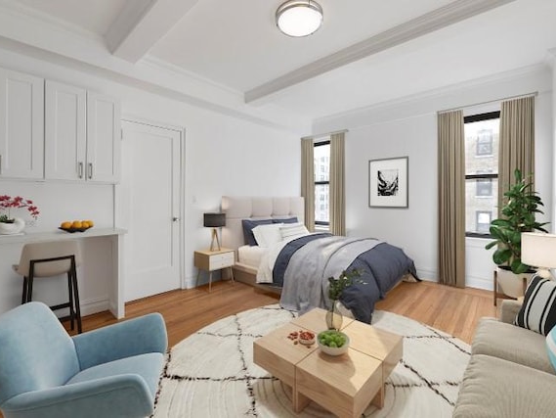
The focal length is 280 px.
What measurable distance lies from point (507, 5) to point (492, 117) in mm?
2191

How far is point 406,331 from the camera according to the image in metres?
2.69

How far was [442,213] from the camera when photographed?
163 inches

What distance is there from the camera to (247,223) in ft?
14.9

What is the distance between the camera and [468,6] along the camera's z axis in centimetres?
220

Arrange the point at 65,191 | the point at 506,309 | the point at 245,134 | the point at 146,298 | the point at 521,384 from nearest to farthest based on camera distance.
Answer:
the point at 521,384 < the point at 506,309 < the point at 65,191 < the point at 146,298 < the point at 245,134

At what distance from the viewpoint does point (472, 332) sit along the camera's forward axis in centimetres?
266

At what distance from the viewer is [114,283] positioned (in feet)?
10.4

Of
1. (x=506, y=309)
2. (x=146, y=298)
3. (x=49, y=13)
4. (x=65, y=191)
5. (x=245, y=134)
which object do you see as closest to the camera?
(x=506, y=309)

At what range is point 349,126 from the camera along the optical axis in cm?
527

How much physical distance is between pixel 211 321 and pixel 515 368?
251cm

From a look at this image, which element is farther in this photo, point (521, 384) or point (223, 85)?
point (223, 85)

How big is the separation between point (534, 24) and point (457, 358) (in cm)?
308

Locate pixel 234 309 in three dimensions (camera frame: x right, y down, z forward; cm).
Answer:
(-51, 118, 330)

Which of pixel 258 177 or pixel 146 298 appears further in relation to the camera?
pixel 258 177

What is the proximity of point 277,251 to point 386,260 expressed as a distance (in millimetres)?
1386

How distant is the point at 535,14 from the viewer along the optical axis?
7.93 ft

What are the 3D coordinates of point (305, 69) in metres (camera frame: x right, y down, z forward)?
(0.34, -1.71, 3.46)

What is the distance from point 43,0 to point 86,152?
1.28 metres

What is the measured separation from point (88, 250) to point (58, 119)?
139 cm

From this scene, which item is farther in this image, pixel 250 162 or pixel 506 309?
pixel 250 162

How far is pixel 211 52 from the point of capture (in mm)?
3156

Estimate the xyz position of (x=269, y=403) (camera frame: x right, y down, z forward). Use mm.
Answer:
(-55, 1237, 1793)
